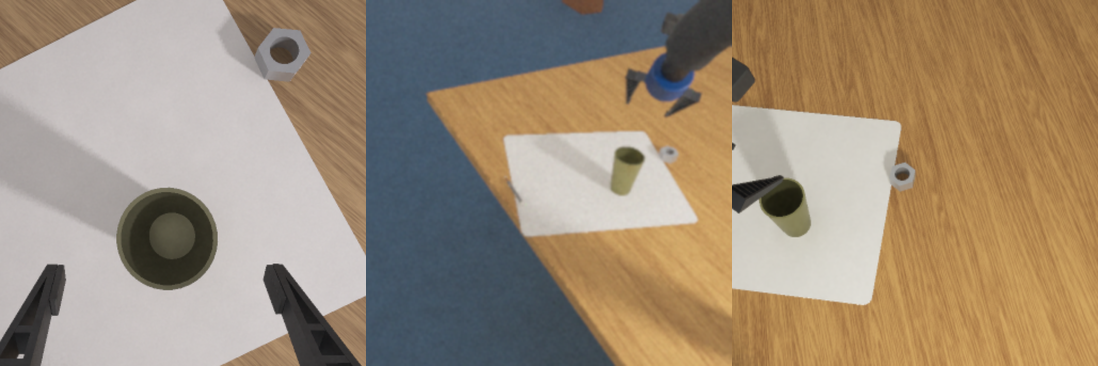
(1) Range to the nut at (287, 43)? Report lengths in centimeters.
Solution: 35.9 centimetres.
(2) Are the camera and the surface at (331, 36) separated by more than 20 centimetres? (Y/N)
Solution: Y.
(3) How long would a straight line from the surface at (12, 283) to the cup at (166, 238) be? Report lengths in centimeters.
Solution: About 14.5 centimetres apart.
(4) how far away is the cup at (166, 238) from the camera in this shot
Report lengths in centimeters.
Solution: 34.7 centimetres from the camera.
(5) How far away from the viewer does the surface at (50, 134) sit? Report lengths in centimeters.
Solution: Somewhere near 36.2 centimetres.
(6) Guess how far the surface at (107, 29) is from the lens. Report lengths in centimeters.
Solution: The camera is 37.4 centimetres from the surface at (107, 29).
